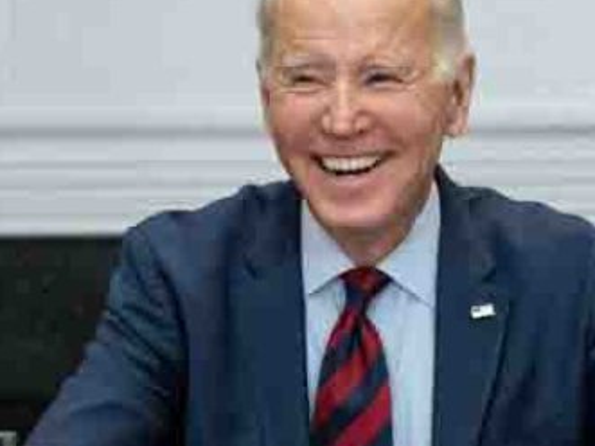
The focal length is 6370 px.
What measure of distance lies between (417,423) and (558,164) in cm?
286

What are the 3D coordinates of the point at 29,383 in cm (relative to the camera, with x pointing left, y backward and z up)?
(38, -903, -23)

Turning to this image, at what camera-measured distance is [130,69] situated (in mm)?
8903

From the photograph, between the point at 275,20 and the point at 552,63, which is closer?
the point at 275,20

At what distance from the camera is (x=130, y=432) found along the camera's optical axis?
233 inches

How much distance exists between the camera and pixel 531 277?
6.17 metres

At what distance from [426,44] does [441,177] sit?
0.17 meters

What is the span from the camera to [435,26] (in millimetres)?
6387

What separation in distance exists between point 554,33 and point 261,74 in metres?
2.50

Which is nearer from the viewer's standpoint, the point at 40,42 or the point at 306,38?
the point at 306,38

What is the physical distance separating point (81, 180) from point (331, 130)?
264 centimetres

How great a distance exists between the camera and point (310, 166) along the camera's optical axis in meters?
6.31

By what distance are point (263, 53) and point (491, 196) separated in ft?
0.92

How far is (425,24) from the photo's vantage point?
20.9ft

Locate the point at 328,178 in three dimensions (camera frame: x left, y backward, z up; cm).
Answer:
(-3, -626, 4)

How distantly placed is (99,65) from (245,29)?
0.21 meters

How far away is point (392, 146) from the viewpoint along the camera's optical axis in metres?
6.32

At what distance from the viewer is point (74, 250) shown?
8.99 meters

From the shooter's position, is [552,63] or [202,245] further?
[552,63]

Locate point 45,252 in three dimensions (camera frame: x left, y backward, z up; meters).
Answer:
(0.36, -9.00, -0.04)

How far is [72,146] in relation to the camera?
890cm
